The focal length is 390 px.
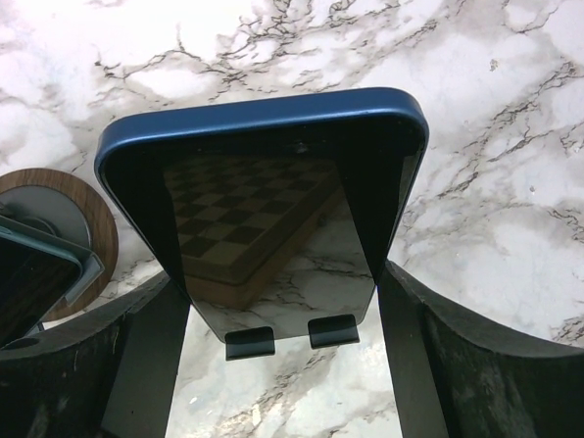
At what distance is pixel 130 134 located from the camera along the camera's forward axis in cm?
7.3

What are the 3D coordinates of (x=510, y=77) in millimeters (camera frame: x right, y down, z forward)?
(143, -92, 247)

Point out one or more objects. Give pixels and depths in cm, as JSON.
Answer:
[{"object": "blue case", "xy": [278, 170], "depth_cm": 8.4}]

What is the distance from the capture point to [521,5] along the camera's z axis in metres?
0.247

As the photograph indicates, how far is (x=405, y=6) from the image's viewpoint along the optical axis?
9.70 inches

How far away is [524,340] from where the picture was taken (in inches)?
2.81

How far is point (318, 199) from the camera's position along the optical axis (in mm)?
95

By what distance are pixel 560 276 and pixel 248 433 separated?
22.5 centimetres

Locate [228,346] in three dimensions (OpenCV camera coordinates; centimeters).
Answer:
(-3.1, 6.3, 19.0)

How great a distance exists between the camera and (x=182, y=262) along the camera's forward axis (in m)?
0.115

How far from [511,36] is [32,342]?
29.7 centimetres

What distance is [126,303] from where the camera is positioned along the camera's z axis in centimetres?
10.5

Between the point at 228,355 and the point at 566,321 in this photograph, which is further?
the point at 566,321

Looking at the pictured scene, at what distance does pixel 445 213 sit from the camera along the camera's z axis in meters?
0.244

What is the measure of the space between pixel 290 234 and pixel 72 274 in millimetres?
137

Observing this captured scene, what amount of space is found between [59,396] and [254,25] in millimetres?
234

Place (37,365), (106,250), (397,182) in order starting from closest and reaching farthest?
1. (37,365)
2. (397,182)
3. (106,250)

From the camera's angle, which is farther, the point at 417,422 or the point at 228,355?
the point at 228,355
